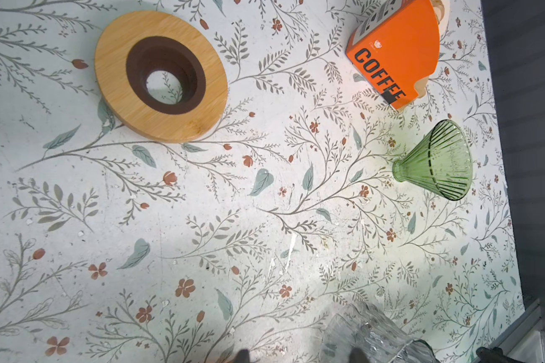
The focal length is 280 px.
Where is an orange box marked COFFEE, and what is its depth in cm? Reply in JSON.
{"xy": [397, 48], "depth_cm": 33.6}
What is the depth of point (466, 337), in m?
0.49
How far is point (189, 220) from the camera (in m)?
0.26
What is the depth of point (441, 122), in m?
0.34
